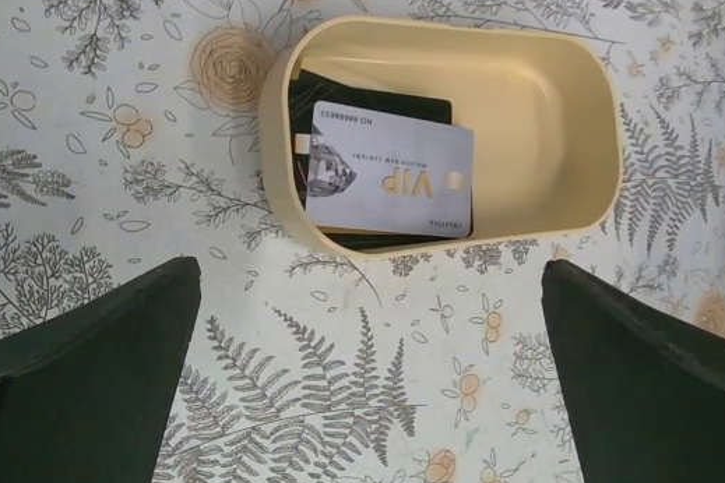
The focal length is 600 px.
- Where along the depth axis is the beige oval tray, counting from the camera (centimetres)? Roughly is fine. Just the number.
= 34
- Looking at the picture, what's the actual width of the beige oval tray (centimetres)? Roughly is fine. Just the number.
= 10
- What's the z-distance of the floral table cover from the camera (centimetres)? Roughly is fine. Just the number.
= 23
